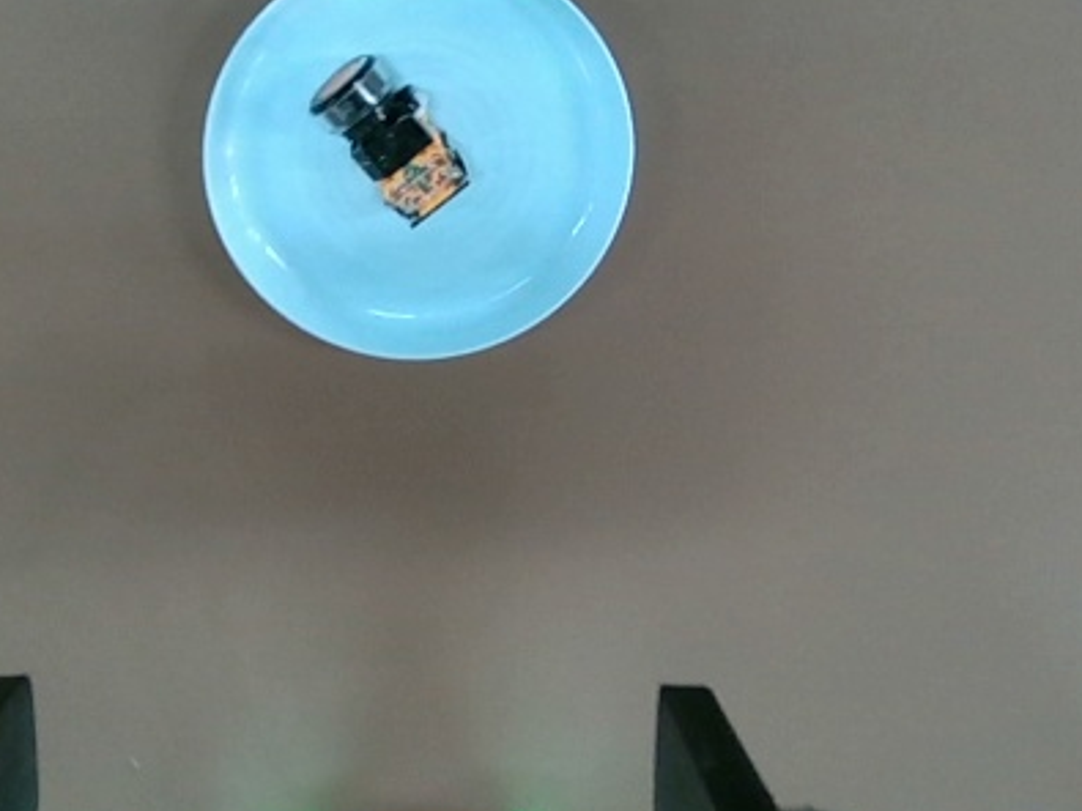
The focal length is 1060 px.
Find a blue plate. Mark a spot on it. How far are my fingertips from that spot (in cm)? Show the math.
Where the fingertips would meet: at (355, 710), depth ≈ 16.4 cm
Blue plate: at (513, 72), depth ≈ 45.8 cm
Ahead = object depth - fingertip depth = 45.8 - 16.4 = 29.4 cm
Right of the fingertips ≈ 4.9 cm
Down from the fingertips ≈ -16.9 cm
Straight-line distance = √(ahead² + right² + down²) = √(29.4² + 4.9² + (-16.9)²) = 34.3 cm
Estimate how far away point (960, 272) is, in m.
0.516
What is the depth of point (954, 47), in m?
0.468
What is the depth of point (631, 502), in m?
0.562
